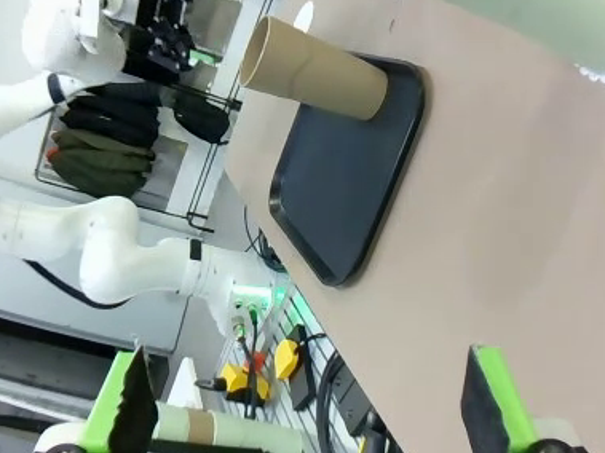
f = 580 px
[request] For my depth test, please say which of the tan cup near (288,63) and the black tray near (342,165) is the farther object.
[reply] the black tray
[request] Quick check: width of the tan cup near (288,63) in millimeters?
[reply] 69 millimetres
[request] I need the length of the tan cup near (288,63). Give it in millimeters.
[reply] 169 millimetres
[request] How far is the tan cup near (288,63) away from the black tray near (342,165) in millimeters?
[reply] 166 millimetres
